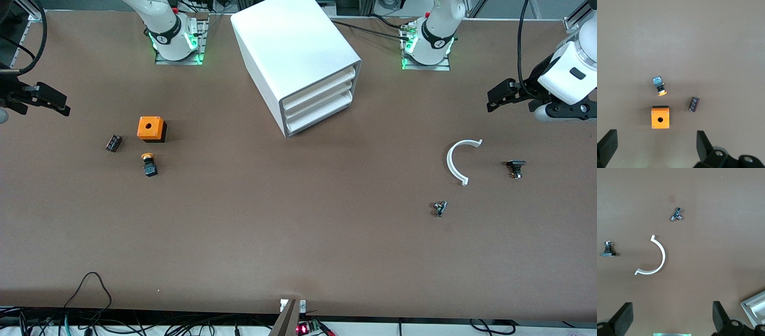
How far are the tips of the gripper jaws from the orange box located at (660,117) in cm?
40.5cm
